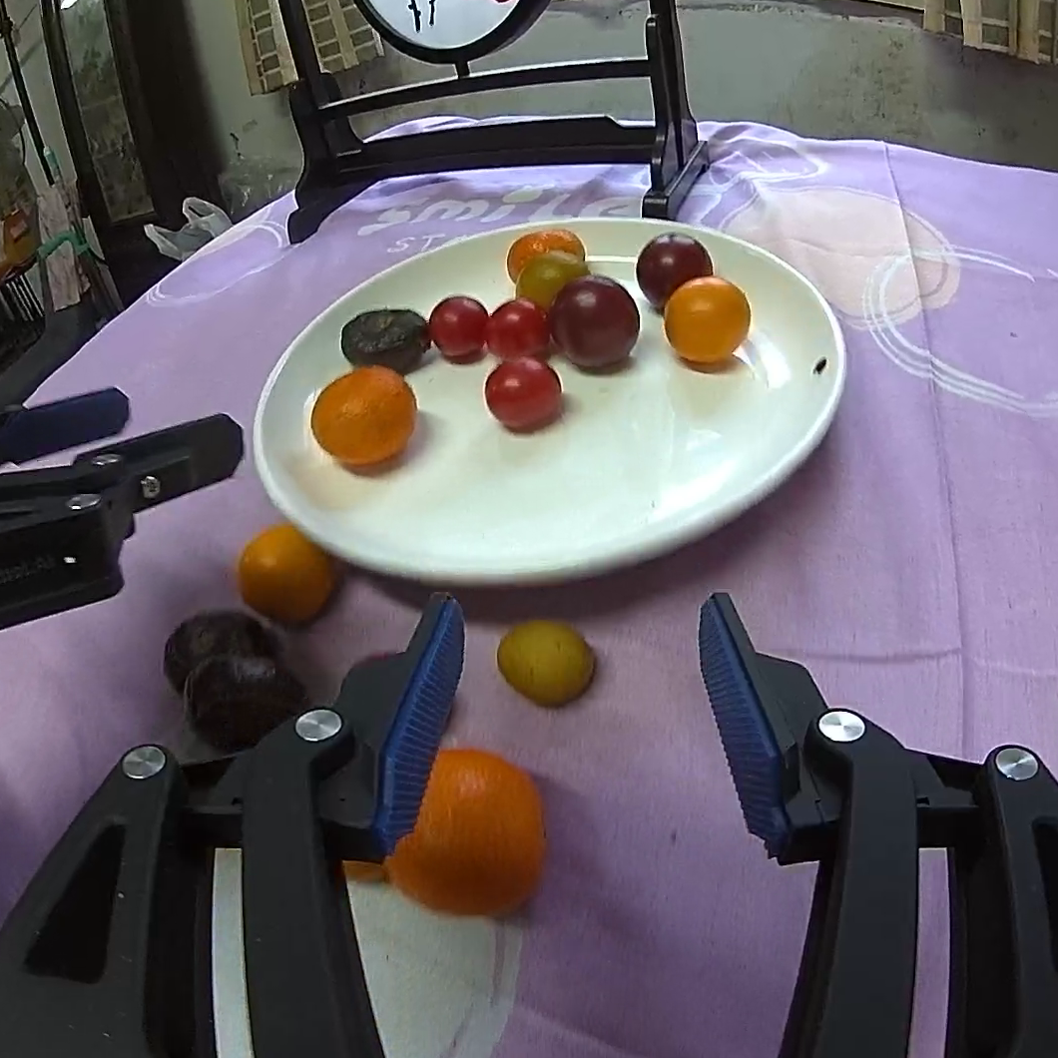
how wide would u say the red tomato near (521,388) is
My estimate is 3.1 centimetres.
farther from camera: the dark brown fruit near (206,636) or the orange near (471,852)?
That's the dark brown fruit.
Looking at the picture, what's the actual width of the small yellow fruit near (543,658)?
It measures about 2.8 centimetres.
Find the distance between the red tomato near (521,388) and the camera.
Estimated at 24.3 centimetres.
